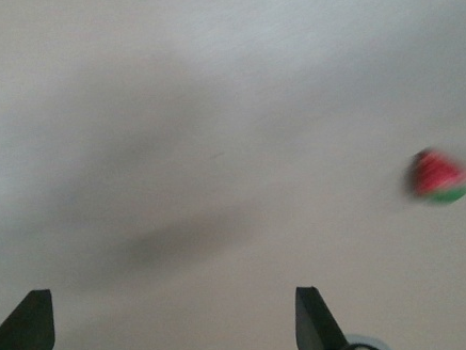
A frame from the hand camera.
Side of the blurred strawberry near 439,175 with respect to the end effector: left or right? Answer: Right
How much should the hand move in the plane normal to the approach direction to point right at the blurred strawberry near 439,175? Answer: Right by 18.1 cm / up by 2.3 cm
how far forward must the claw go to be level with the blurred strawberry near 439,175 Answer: About 13.0 cm
